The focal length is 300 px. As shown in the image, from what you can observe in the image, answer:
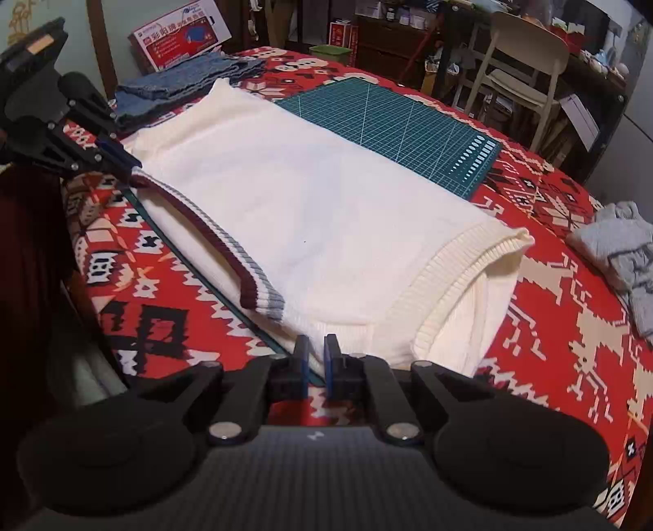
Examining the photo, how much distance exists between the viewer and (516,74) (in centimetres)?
119.5

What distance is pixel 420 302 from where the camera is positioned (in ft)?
0.616

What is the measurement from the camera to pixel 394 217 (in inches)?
9.19

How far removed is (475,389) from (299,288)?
0.142 meters

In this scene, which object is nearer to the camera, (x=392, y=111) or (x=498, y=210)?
(x=498, y=210)

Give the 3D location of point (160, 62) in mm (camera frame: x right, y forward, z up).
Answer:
(-793, 1146, 1061)

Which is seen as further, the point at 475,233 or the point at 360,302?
the point at 475,233

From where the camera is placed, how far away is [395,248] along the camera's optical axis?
0.217 metres

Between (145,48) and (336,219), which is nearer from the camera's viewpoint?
(336,219)

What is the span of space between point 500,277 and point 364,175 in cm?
14.9

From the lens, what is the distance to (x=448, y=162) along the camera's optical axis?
329mm

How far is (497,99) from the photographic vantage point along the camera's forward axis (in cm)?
123.6

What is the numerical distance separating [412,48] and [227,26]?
3.826ft

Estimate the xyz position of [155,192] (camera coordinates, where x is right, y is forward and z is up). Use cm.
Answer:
(-14.9, 25.1, 7.2)

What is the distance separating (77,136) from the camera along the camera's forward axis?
0.351 m

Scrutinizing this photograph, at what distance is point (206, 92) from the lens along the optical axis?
0.418m

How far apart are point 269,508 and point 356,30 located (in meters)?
2.181
